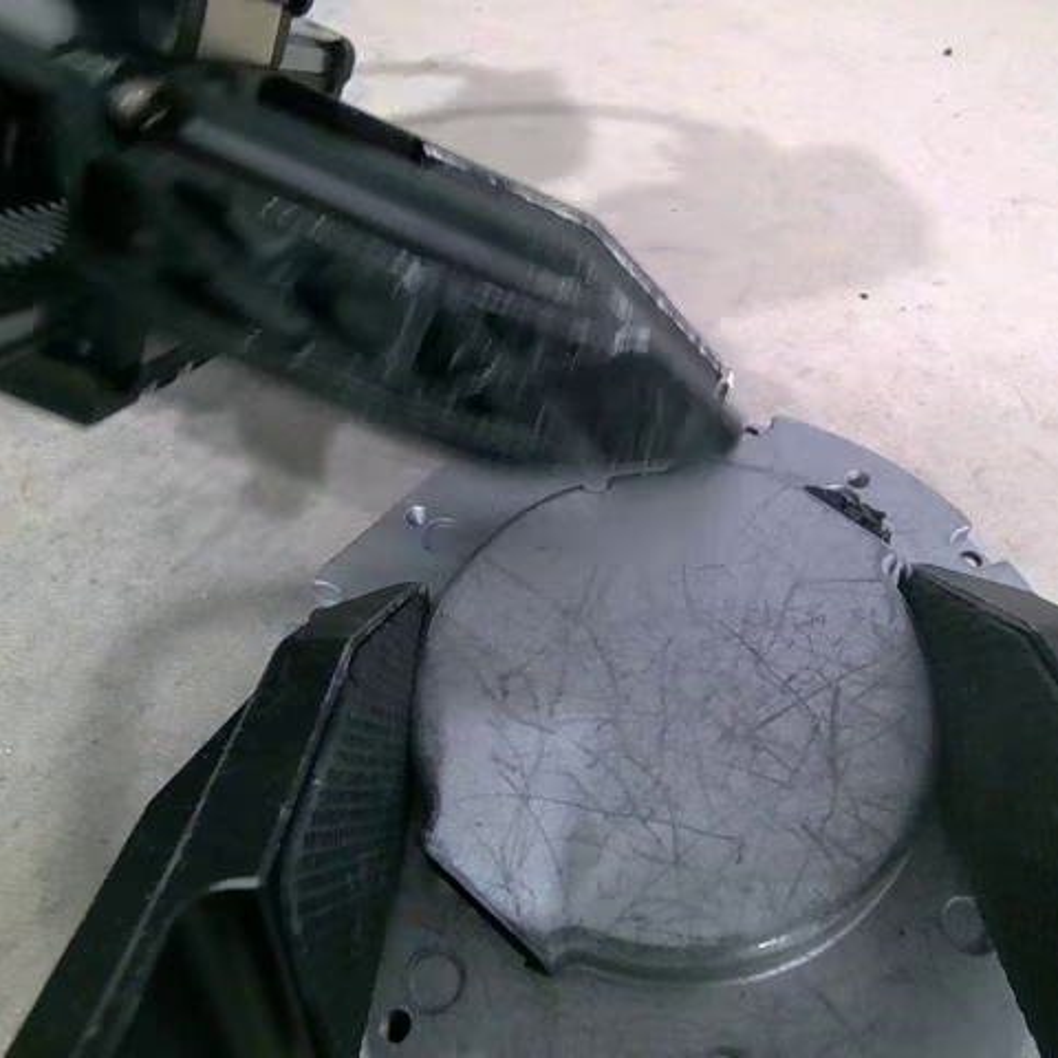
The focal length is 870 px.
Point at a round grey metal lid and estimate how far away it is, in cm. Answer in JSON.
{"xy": [673, 695], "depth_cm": 9.1}
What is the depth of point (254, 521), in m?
0.141
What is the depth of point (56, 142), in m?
0.085
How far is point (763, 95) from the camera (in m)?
0.211
